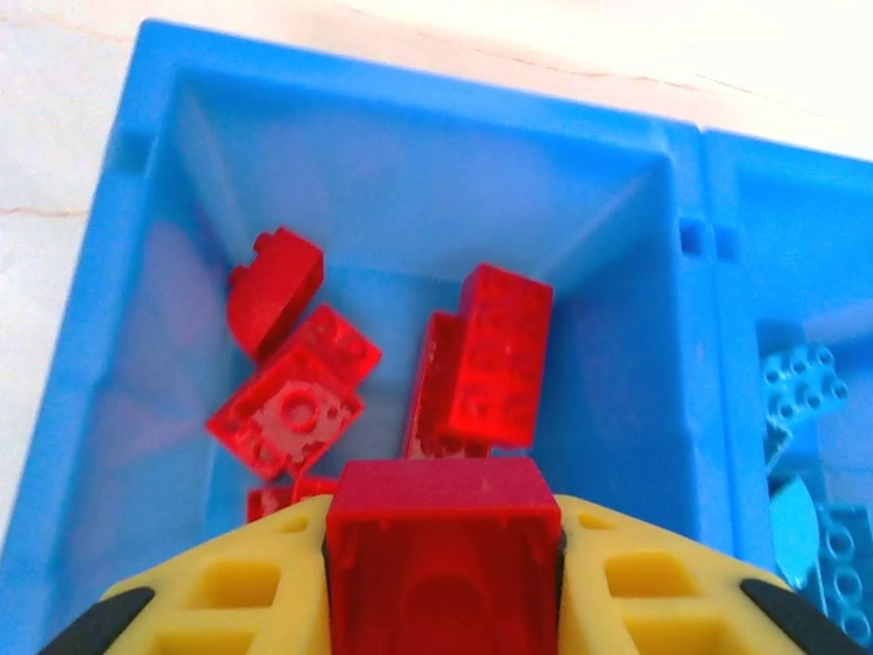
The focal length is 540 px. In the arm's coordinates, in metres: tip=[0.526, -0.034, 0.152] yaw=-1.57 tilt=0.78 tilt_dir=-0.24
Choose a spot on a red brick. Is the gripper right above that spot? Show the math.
Red brick: pixel (444, 534)
Where the gripper would land: (446, 526)
Error right in the image ≈ -0.006 m
Error up in the image ≈ 0.000 m
Image right, in the arm's axes = (cos(yaw), sin(yaw)) = (cos(-1.57), sin(-1.57)) = (0.001, -1.000)
Image up, in the arm's axes = (-sin(yaw), cos(yaw)) = (1.000, 0.001)
Move = error right × image right + error up × image up = -0.006 × (0.001, -1.000) + 0.000 × (1.000, 0.001) = (0.000, 0.006) m
Goal = tip + move = (0.526, -0.034) + (0.000, 0.006) = (0.526, -0.028) m
Distance to move = √(0.000² + 0.006²) = 0.006 m
Lined up (within 0.02 m)? 0.006 < 0.02, so yes
